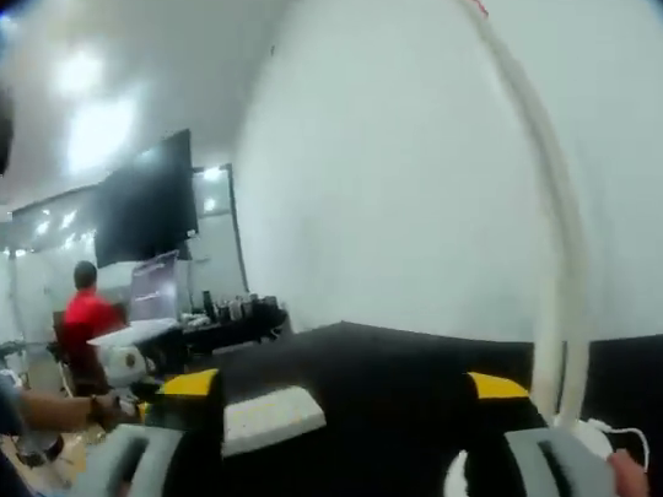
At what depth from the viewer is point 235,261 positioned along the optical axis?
2718 mm

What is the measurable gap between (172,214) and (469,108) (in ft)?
2.75

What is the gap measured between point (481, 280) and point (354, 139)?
1.789 feet

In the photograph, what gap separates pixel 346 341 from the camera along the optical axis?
0.65 meters

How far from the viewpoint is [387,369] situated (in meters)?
0.41

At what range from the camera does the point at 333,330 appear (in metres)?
0.80

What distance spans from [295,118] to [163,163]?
0.63 meters

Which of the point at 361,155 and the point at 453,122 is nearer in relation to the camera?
the point at 453,122

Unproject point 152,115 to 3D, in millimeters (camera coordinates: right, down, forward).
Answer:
(-1557, -1160, 1637)

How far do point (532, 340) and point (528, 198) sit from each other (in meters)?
0.26

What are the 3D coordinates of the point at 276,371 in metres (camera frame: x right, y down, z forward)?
(-0.120, 0.263, 0.507)

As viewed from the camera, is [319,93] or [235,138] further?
[235,138]

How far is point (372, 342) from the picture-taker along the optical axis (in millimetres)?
586

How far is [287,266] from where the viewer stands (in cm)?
140.1

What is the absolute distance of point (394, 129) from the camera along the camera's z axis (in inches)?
23.18

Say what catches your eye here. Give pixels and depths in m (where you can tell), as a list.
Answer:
- power strip [270,414]: 0.269 m
- dark monitor [145,215]: 0.726 m
- lamp stem [550,220]

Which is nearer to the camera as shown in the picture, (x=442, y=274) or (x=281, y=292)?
(x=442, y=274)

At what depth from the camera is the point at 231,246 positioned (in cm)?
273.5
